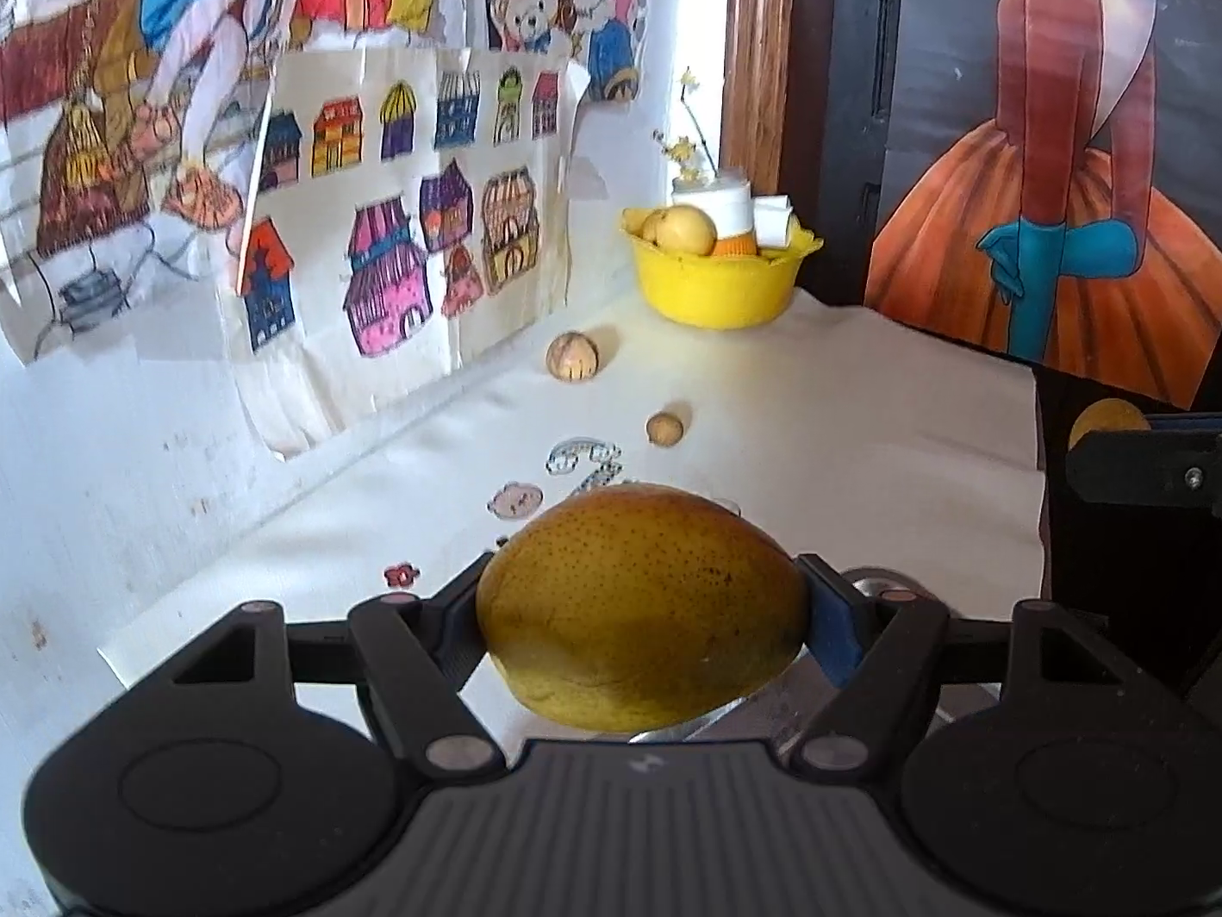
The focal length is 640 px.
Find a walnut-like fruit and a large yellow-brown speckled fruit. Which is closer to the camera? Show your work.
Walnut-like fruit: at (570, 358), depth ≈ 56.0 cm
Large yellow-brown speckled fruit: at (642, 608), depth ≈ 10.3 cm
Compare the depths: 10.3 < 56.0
Closer to the camera: large yellow-brown speckled fruit
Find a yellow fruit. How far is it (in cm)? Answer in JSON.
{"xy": [684, 227], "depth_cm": 58.3}
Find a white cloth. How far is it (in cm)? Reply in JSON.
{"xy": [857, 419], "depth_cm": 54.1}
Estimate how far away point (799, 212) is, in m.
0.86
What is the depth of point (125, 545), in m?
0.29
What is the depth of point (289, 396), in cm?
37.4
